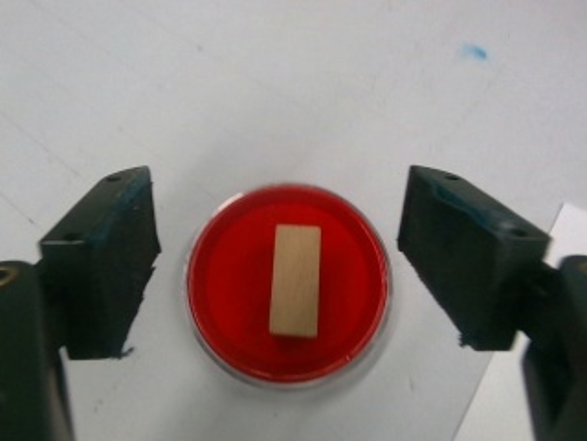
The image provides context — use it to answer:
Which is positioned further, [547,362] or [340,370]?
[340,370]

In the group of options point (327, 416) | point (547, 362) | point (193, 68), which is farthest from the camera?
point (193, 68)

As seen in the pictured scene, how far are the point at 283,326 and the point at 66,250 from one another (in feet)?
0.239

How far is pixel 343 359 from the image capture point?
0.145m

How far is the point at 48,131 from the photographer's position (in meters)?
0.191

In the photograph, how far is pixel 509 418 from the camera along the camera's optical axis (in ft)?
0.494

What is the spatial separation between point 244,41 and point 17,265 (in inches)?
6.78

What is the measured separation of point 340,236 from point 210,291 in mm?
55

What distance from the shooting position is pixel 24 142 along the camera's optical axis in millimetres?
189

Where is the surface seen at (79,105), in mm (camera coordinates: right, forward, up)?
(-110, 195, 59)

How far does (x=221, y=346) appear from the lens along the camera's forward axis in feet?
0.474

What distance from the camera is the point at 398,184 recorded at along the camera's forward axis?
18.0 centimetres

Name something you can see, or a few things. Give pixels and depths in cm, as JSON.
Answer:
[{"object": "small wooden stamp block", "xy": [294, 280], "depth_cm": 12.9}]

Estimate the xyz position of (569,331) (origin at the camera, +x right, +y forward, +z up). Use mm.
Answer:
(44, 67, -18)

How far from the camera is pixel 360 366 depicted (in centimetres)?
15.6

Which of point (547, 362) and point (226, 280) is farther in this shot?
point (226, 280)

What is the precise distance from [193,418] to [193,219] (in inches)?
3.18

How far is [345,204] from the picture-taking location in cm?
16.3
